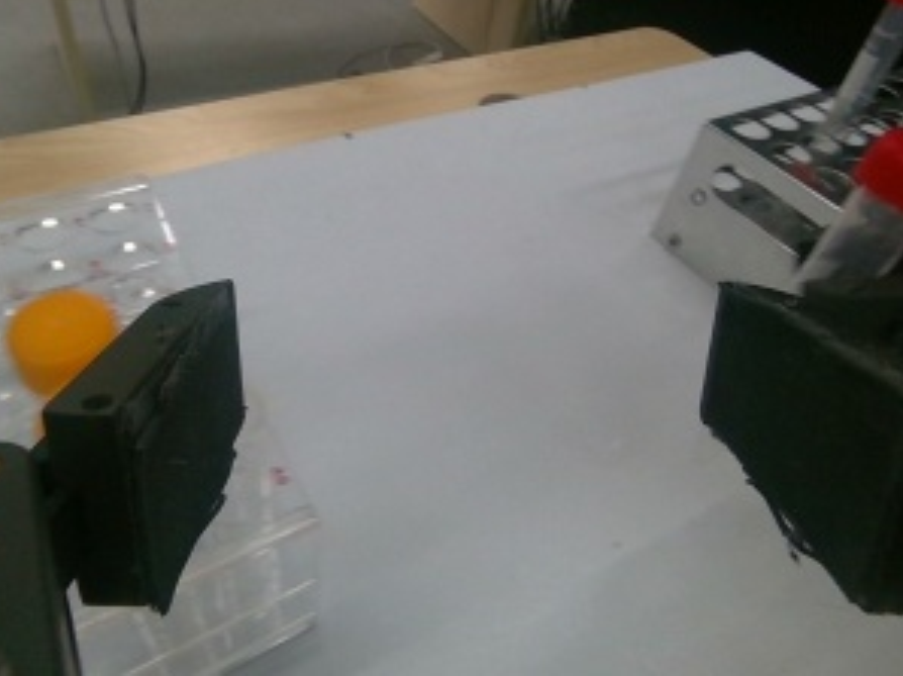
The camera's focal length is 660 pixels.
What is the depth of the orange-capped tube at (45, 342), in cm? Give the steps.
Actual span: about 2.0 cm
Edge pixels: (18, 370), (93, 295)
Span in the image = sqrt((93 - 18)^2 + (370 - 295)^2) = 106 px
Depth = focal length * actual span / span in the image = 660 * 2.0 / 106 = 12.5 cm
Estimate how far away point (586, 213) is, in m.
0.382
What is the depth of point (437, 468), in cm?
25.6
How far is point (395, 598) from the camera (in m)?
0.220
